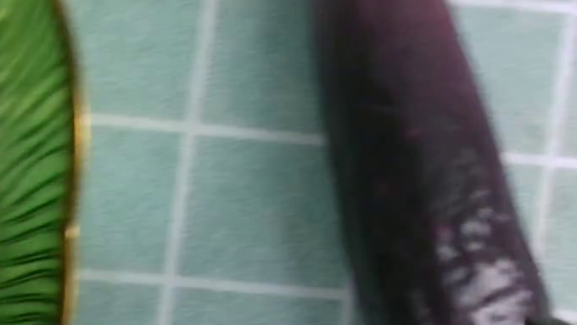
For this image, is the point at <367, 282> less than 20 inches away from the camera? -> Yep.
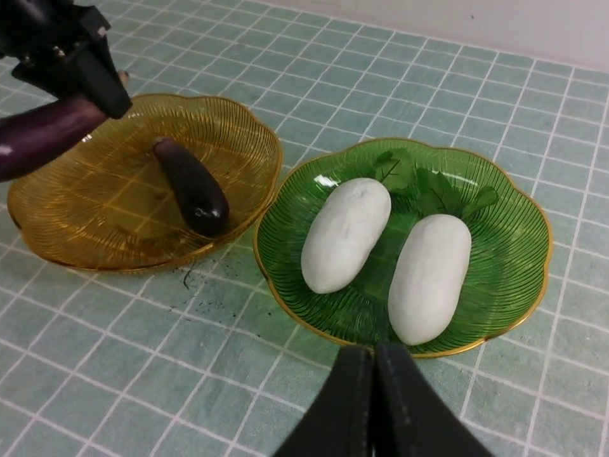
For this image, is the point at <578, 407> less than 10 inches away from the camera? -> Nope.
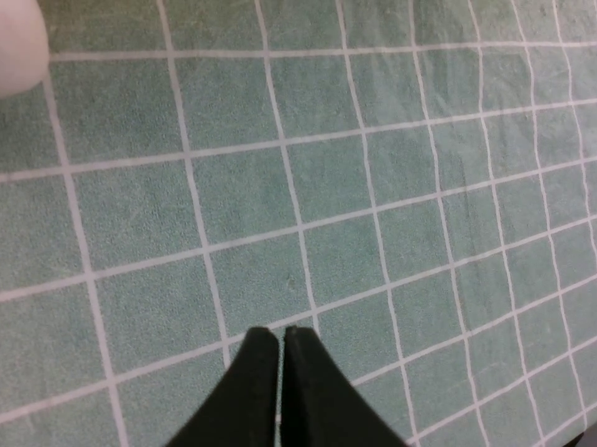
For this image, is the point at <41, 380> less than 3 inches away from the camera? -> Nope.
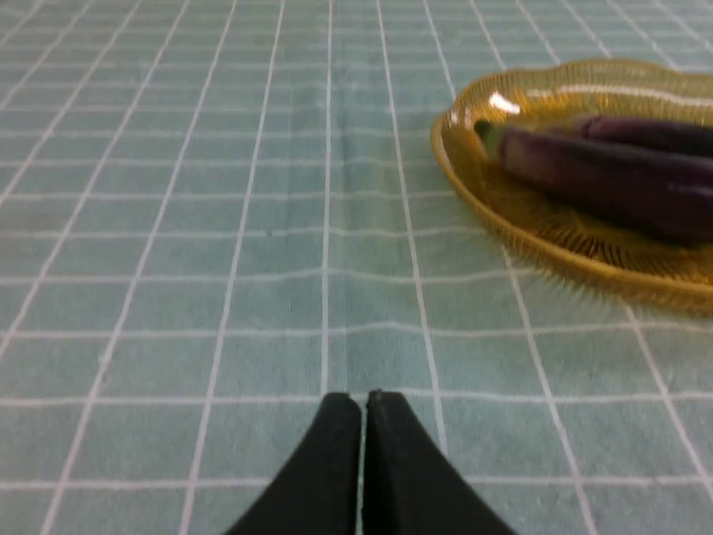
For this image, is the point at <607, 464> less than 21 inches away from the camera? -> Yep.
